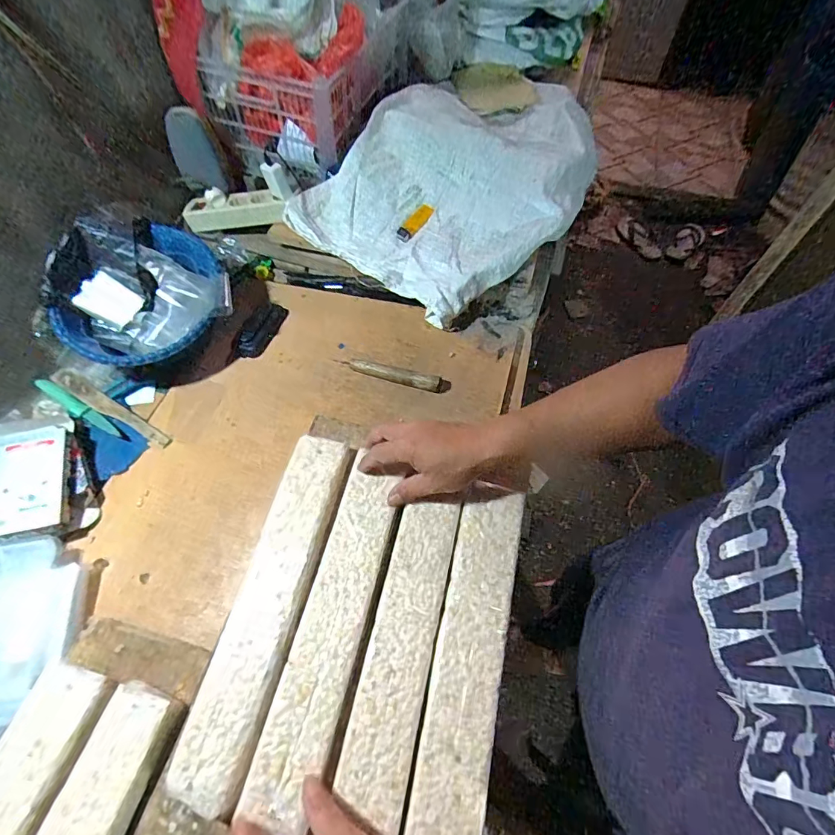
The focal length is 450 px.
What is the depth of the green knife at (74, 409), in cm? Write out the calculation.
Edges: (35, 380), (125, 439)
Physical size parallel to the image plane ≈ 16.0 cm
Apparent size = √((125 - 35)² + (439 - 380)²) = 108 px
Depth = focal length · physical size / apparent size = 450 · 16.0 / 108 = 66.7 cm
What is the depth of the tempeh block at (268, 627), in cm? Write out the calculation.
Edges: (340, 443), (192, 812)
Physical size parallel to the image plane ≈ 43.2 cm
Apparent size = √((340 - 192)² + (812 - 443)²) = 398 px
Depth = focal length · physical size / apparent size = 450 · 43.2 / 398 = 48.8 cm
